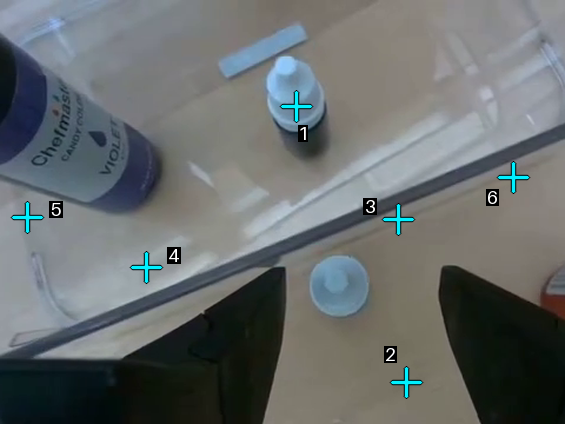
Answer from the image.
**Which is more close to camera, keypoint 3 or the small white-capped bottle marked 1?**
the small white-capped bottle marked 1

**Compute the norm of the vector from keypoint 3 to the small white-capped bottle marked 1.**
roughly 6.1 cm

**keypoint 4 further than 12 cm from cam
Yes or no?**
yes

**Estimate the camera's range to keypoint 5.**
roughly 17.0 cm

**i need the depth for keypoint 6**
roughly 14.1 cm

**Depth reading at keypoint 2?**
roughly 13.2 cm

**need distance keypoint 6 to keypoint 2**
roughly 8.8 cm

